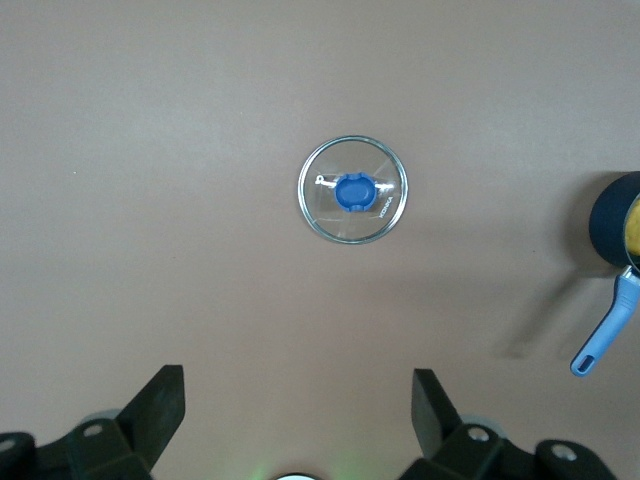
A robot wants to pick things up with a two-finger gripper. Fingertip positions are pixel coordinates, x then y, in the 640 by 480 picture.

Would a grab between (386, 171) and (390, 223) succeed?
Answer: No

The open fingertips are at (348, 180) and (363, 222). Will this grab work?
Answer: No

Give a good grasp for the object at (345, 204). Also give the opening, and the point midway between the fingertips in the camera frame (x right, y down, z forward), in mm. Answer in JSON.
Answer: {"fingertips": [[340, 213], [368, 168]], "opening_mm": 80, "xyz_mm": [48, -81, 593]}

